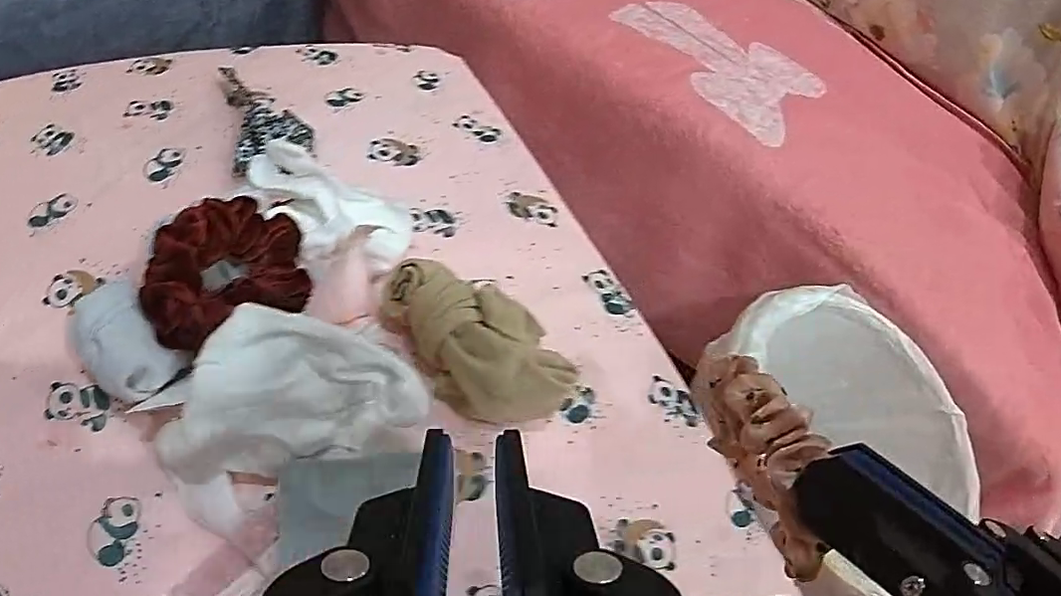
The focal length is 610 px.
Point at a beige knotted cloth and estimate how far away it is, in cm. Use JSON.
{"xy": [476, 343], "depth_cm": 27.8}
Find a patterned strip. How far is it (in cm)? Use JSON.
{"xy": [267, 124], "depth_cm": 36.1}
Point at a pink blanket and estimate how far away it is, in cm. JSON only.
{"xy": [715, 119], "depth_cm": 48.4}
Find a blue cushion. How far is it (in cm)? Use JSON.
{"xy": [48, 0], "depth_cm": 45.7}
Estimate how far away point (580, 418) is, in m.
0.310
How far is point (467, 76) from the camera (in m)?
0.500
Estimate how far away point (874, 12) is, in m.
0.816
